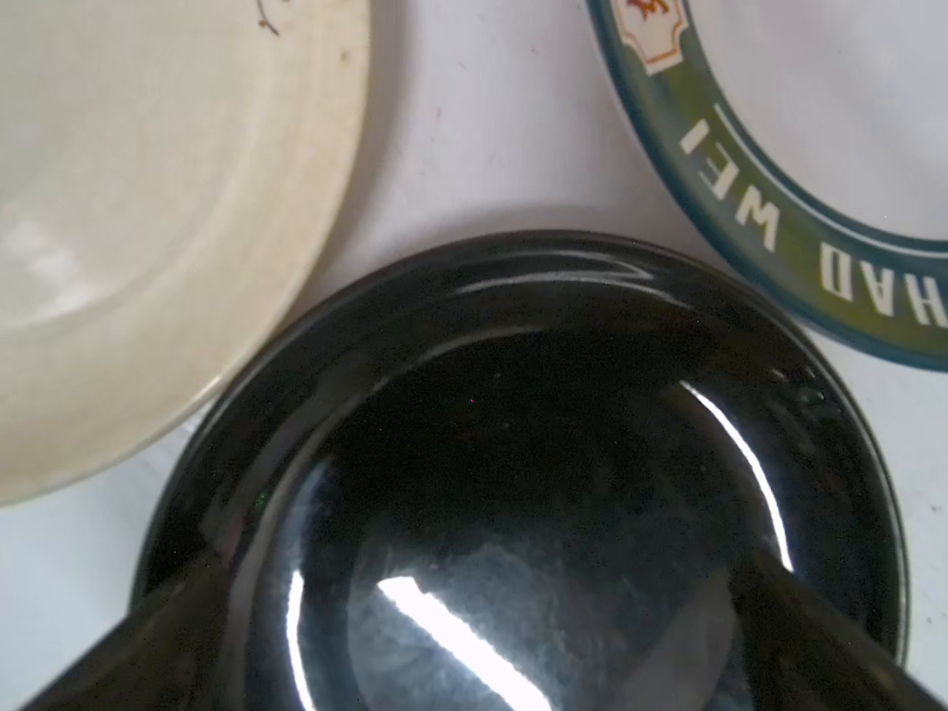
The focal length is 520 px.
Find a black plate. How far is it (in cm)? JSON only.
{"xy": [488, 474], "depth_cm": 10.5}
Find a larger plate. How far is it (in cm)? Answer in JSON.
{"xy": [57, 25], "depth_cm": 9.1}
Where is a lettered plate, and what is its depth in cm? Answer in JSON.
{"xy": [904, 25], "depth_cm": 11.3}
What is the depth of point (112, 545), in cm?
10.3
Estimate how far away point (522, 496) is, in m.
0.106
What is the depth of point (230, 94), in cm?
9.4
